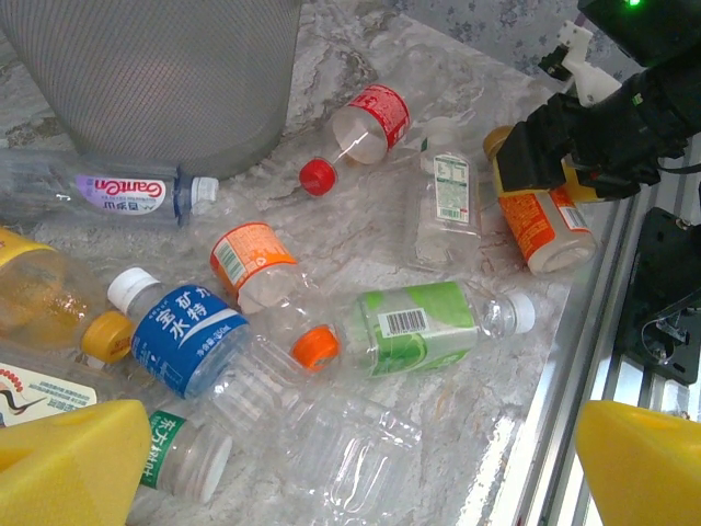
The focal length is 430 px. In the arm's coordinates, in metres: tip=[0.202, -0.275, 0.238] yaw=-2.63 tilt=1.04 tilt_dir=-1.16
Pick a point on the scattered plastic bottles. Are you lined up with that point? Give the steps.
Scattered plastic bottles: at (186, 334)
Going straight down, the gripper lands at: (308, 506)
Offset right in the image ≈ -0.081 m
Offset up in the image ≈ 0.084 m
Image right, in the arm's axes = (cos(yaw), sin(yaw)) = (cos(-2.63), sin(-2.63)) = (-0.872, -0.490)
Image up, in the arm's axes = (-sin(yaw), cos(yaw)) = (0.490, -0.872)
Move = offset right * image right + offset up * image up = -0.081 * (-0.872, -0.490) + 0.084 * (0.490, -0.872) = (0.112, -0.034) m
Target = tip + move = (0.202, -0.275) + (0.112, -0.034) = (0.314, -0.309) m
Distance to move = sqrt(0.112^2 + (-0.034)^2) = 0.117 m
Lined up (within 0.02 m)? 0.117 >= 0.02, so no
